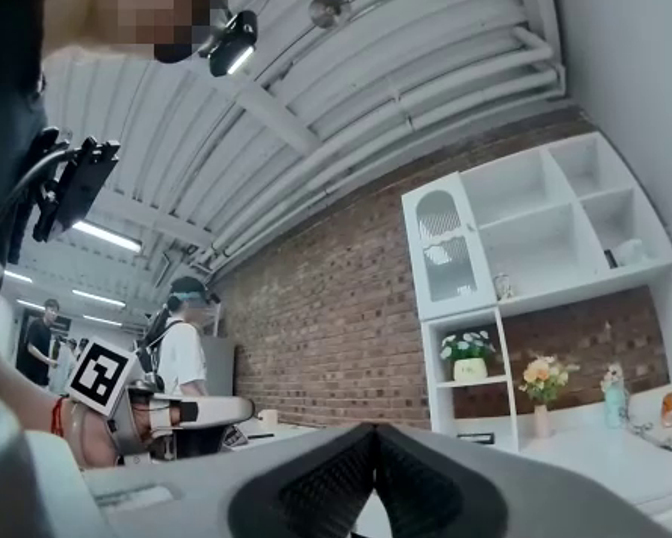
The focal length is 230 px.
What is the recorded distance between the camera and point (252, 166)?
2.166 meters

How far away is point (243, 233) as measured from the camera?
242.6 cm

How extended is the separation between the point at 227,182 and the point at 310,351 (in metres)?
1.912

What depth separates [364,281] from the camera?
150.8 centimetres

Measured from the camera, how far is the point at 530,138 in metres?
1.084

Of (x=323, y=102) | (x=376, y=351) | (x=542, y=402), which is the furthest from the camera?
(x=323, y=102)

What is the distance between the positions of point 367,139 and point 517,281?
1.448 metres

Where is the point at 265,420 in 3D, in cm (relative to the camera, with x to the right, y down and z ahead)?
(-54.4, 104.8, 139.0)

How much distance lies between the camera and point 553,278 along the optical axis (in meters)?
0.716

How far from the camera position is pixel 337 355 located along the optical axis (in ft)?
4.677

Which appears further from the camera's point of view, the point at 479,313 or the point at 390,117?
the point at 390,117

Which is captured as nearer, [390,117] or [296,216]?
[390,117]

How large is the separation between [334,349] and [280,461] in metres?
1.476

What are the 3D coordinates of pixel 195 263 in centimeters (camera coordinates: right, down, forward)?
(-190.6, -11.8, 295.7)

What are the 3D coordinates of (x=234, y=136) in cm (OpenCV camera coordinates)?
(-89.6, -115.8, 187.0)

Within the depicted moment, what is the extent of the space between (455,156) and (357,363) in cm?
156.6

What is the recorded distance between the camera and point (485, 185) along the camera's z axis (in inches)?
37.73

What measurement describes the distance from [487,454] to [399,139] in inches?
72.48

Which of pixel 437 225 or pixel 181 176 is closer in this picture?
pixel 437 225

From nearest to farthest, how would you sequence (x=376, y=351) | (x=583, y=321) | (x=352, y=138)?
(x=583, y=321), (x=376, y=351), (x=352, y=138)

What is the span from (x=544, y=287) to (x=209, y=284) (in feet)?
13.136

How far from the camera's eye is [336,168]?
173.5 centimetres

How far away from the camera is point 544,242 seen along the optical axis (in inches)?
30.89
